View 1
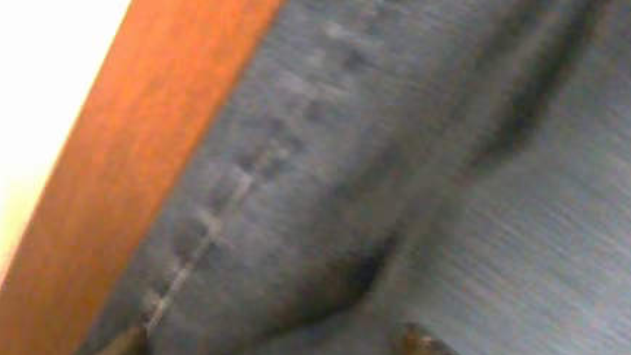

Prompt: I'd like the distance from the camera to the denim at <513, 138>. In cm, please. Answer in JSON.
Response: {"answer_cm": 17.0}

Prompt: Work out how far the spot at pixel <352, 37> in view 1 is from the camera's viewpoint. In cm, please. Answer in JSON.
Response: {"answer_cm": 18.5}

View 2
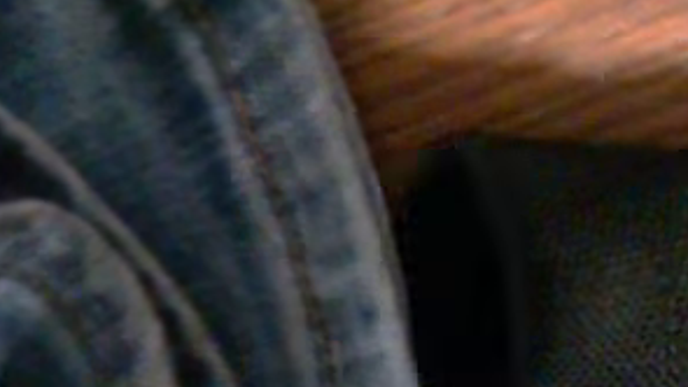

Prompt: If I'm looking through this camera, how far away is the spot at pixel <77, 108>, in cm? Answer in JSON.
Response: {"answer_cm": 9.2}

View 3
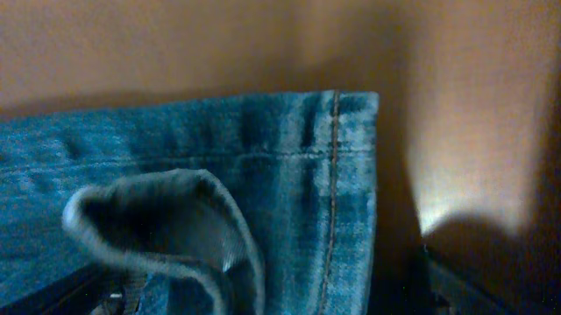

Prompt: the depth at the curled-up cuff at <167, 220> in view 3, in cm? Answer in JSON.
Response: {"answer_cm": 9.0}

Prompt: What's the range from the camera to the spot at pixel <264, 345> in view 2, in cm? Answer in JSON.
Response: {"answer_cm": 9.6}

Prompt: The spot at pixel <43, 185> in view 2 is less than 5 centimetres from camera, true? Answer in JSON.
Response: {"answer": false}

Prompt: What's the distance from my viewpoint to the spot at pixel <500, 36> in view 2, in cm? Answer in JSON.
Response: {"answer_cm": 9.1}

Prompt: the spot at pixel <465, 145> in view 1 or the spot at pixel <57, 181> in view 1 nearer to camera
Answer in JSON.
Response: {"answer": "spot at pixel <465, 145> in view 1"}

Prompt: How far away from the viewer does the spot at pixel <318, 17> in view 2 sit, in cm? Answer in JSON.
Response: {"answer_cm": 9.1}

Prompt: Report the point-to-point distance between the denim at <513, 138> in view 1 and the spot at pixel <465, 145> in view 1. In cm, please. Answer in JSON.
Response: {"answer_cm": 1.6}

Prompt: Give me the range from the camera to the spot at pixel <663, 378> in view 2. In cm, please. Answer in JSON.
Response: {"answer_cm": 9.2}

